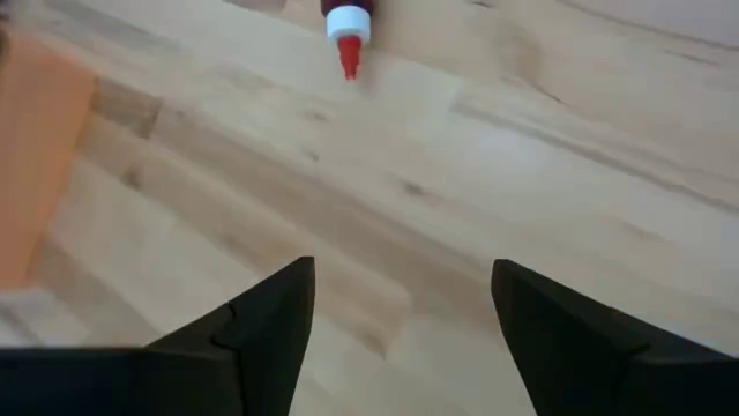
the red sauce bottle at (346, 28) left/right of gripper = left
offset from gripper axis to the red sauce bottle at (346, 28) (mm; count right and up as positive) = -24, 79
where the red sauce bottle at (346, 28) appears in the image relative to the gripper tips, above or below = above
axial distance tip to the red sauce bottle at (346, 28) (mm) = 150
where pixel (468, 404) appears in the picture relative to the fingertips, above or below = below
